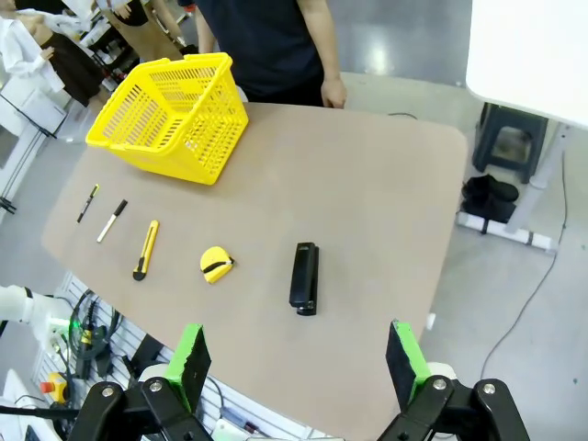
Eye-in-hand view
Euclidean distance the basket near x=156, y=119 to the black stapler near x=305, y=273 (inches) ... 24.8
